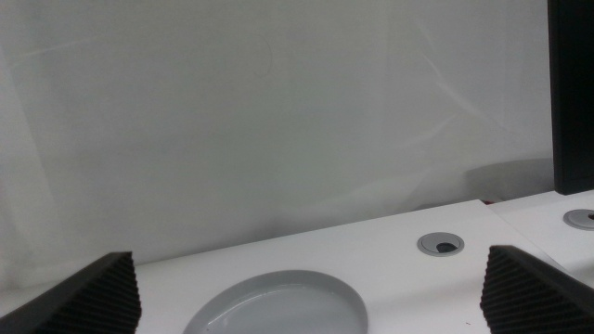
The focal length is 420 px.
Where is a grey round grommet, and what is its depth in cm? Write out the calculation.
Pixel: (440, 244)
Edges: (418, 244), (463, 244)
Size in pixels = 463 - 418 = 45 px
Real size ≈ 5.5 cm
Depth = focal length · real size / size in pixels = 420 · 5.5 / 45 = 51.3 cm
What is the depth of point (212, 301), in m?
0.472
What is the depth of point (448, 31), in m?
0.593
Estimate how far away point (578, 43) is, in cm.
38.4
